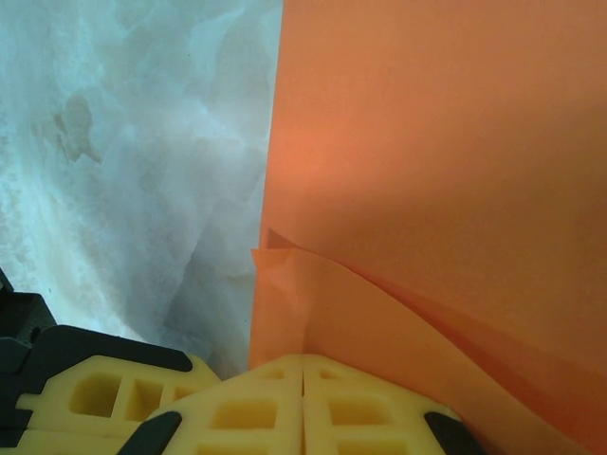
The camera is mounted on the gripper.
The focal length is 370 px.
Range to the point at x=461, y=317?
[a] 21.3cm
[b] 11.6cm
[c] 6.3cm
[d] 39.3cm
[c] 6.3cm
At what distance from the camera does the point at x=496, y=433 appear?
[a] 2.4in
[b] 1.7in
[a] 2.4in
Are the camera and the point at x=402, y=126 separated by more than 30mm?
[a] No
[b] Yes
[b] Yes
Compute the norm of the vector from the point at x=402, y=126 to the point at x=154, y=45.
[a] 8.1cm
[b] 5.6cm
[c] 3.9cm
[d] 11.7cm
[a] 8.1cm
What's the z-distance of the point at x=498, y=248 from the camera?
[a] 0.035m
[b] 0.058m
[b] 0.058m
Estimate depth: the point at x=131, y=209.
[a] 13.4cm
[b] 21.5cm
[a] 13.4cm
